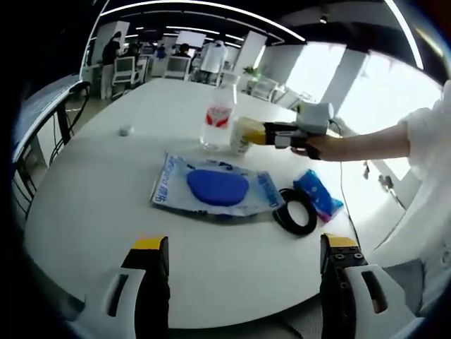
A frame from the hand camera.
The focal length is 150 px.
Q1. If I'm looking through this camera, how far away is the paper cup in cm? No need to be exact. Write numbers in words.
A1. thirty-one centimetres

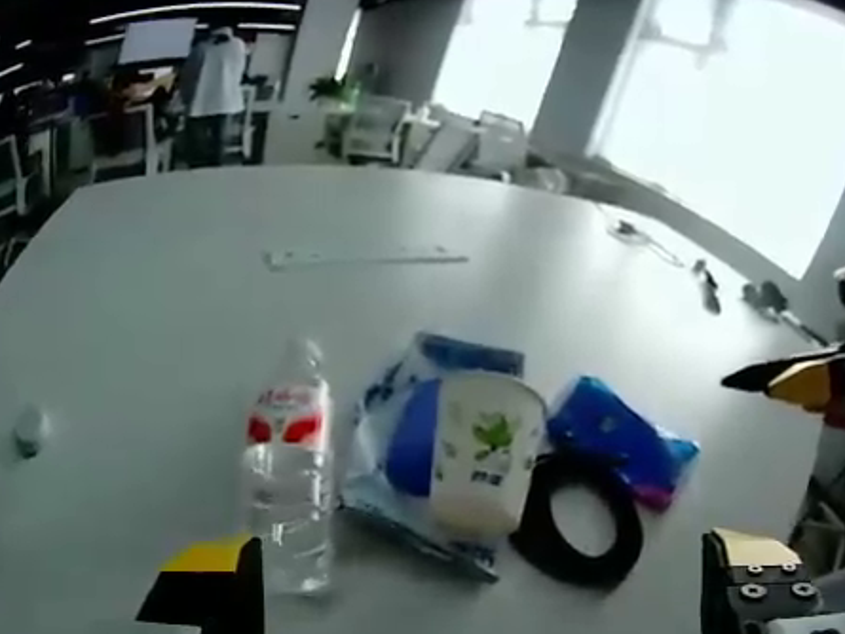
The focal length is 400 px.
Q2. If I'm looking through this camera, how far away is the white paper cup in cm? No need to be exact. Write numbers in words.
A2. twenty-three centimetres

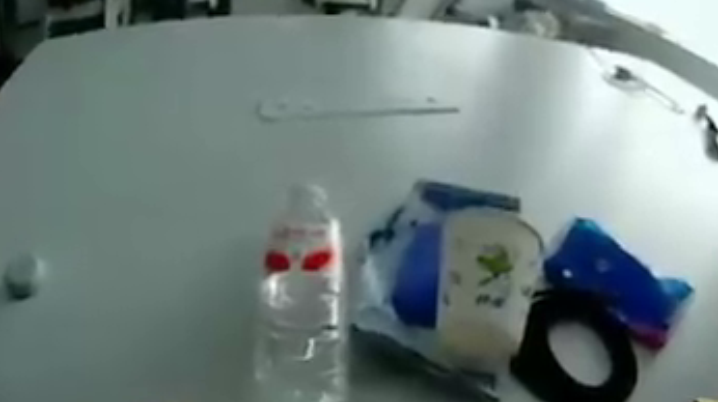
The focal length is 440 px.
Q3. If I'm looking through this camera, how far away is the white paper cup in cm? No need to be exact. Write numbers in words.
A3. twenty-seven centimetres

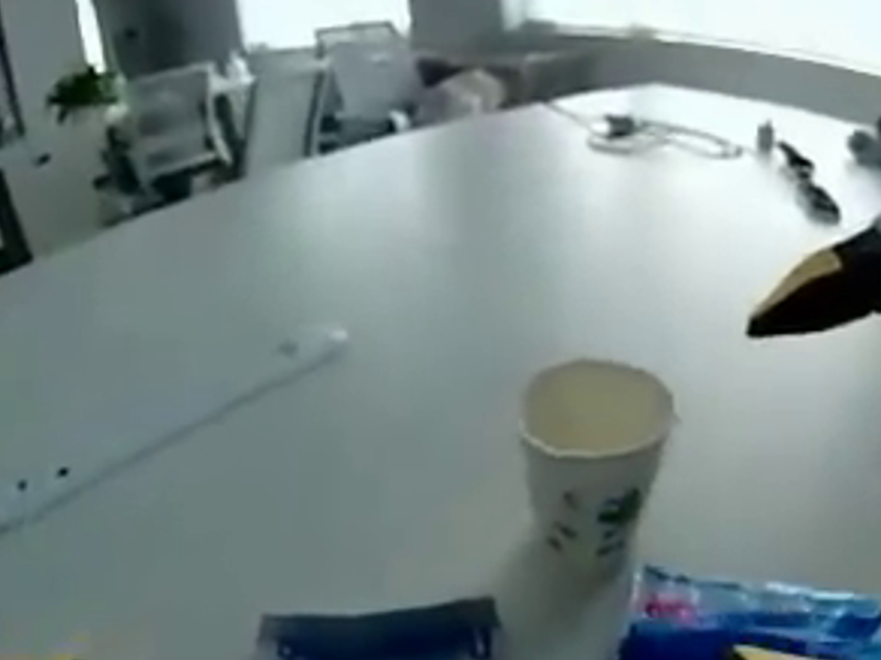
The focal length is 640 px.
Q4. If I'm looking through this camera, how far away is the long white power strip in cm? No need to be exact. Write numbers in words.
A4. thirty-eight centimetres

